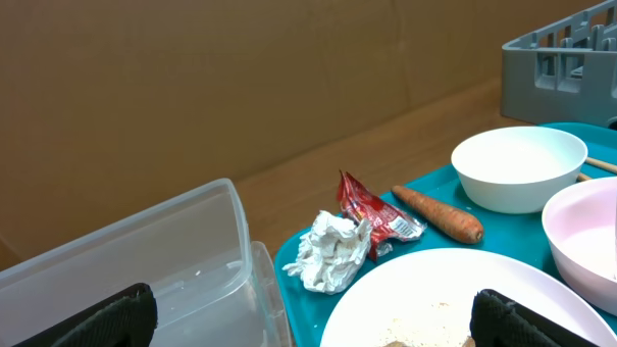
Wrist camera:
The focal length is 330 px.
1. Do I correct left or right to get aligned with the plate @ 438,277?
From what I can see, right.
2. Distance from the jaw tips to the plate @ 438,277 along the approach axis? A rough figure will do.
15 cm along the approach axis.
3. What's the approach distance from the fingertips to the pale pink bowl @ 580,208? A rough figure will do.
16 cm.
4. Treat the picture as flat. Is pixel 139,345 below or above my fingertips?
Pixel 139,345 appears below the fingertips in the picture.
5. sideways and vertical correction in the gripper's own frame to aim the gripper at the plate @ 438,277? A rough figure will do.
To line the gripper up with the plate @ 438,277 in its own frame, it should move 11 cm to the right and 12 cm down.
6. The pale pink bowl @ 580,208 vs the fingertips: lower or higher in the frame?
The pale pink bowl @ 580,208 is higher in the frame.
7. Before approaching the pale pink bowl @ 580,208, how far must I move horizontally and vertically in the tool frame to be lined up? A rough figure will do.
It's 22 cm to the right and 6 cm down in the gripper's frame.
